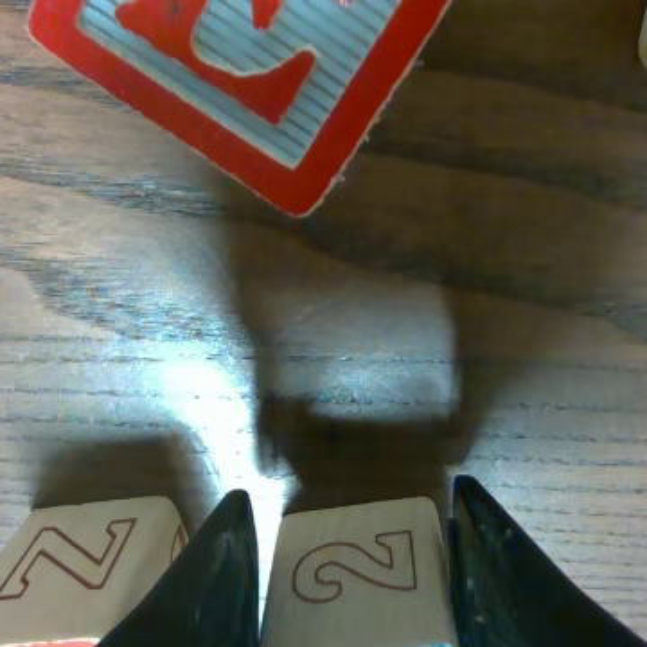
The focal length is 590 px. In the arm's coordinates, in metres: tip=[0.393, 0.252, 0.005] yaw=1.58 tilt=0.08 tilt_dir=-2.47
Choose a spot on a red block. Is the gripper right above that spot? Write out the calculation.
Red block: pixel (239, 65)
Spot straight below the gripper: (337, 534)
Gap right in the image: about -0.008 m
Gap up in the image: about 0.069 m
Image right, in the arm's axes = (cos(yaw), sin(yaw)) = (cos(1.58), sin(1.58)) = (-0.009, 1.000)
Image up, in the arm's axes = (-sin(yaw), cos(yaw)) = (-1.000, -0.009)
Move = gap right * image right + gap up * image up = -0.008 * (-0.009, 1.000) + 0.069 * (-1.000, -0.009) = (-0.069, -0.009) m
New position = tip + move = (0.393, 0.252) + (-0.069, -0.009) = (0.324, 0.243) m
Distance to move = sqrt((-0.069)^2 + (-0.009)^2) = 0.070 m
Lined up (within 0.02 m)? 0.070 >= 0.02, so no
